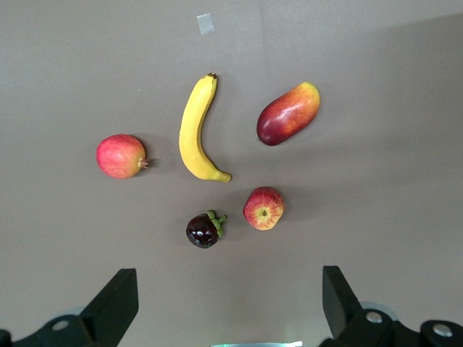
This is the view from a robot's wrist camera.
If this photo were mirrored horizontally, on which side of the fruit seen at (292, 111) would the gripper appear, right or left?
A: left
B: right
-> B
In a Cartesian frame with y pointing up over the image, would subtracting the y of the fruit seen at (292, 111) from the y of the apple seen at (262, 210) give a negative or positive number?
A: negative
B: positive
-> A
